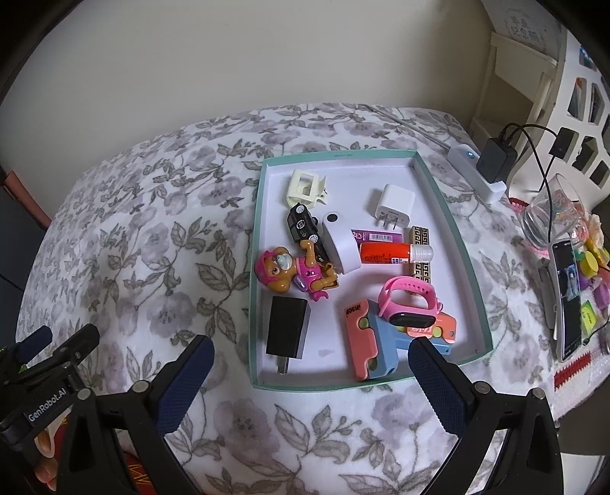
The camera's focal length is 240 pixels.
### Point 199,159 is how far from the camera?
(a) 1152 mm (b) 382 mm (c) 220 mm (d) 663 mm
b

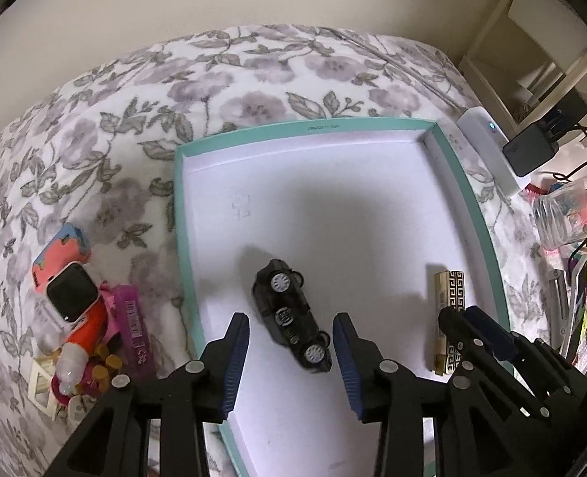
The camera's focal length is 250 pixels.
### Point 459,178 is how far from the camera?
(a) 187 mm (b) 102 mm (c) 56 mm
a

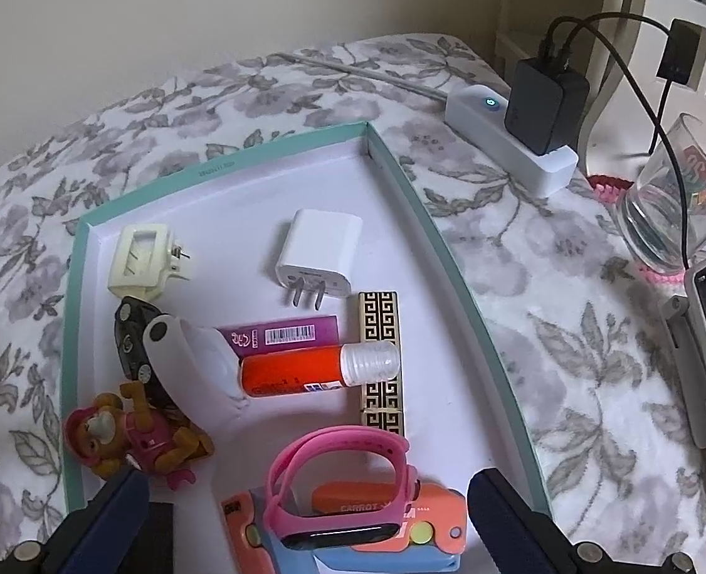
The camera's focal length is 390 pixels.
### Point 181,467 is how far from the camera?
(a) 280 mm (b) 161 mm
b

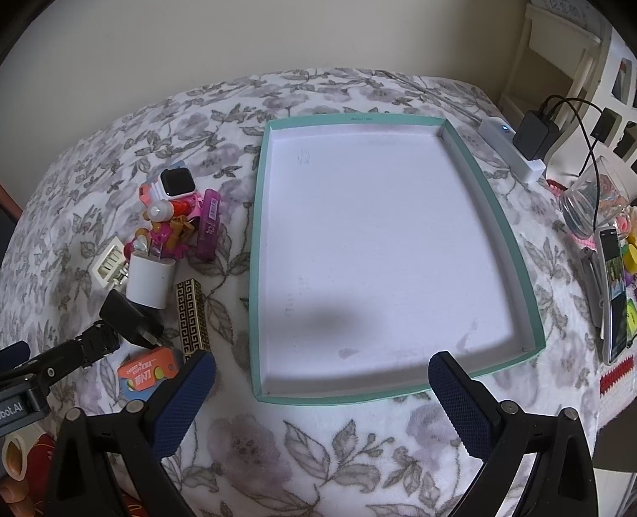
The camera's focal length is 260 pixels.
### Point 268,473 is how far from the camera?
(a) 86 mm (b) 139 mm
b

